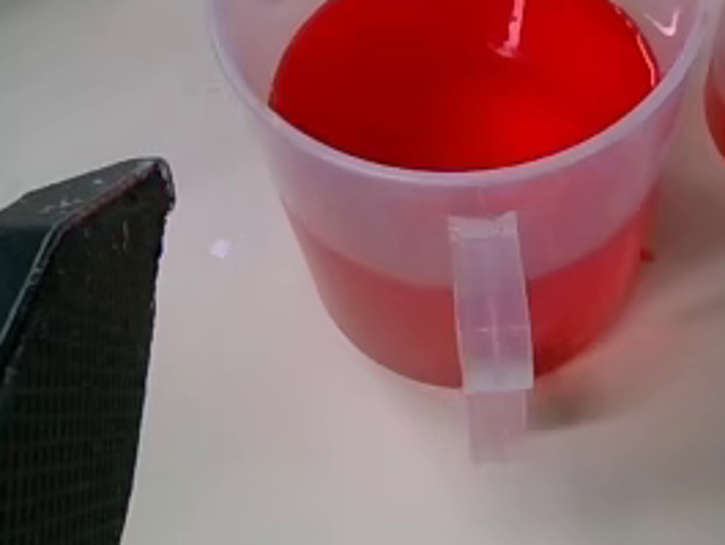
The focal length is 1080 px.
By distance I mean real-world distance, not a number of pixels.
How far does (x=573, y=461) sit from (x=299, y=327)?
0.073 metres

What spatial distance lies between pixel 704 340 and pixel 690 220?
0.108ft

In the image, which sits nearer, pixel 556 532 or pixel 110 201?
pixel 110 201

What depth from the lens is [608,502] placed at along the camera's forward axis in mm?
248

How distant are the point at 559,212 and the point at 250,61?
69 mm

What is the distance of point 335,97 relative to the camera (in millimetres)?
231

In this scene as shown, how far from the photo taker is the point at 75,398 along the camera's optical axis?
7.7 centimetres

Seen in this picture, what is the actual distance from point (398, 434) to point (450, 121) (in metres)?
0.075

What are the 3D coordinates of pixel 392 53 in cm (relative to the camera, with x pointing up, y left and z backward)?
(4.9, -0.7, -23.8)

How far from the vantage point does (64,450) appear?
2.97 inches

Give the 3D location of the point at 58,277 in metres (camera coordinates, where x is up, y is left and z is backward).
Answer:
(0.000, 0.020, -0.075)

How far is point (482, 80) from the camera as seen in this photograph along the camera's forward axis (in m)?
0.237

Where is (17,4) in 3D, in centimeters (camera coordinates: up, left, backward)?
(8.3, 10.7, -33.3)

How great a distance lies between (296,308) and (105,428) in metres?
0.194

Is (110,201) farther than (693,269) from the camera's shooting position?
No

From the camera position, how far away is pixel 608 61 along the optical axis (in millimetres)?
231

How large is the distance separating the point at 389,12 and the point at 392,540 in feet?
0.386

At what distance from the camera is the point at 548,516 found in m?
0.248

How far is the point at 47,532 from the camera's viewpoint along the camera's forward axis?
7.3 cm

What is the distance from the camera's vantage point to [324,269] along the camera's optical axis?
0.787 feet
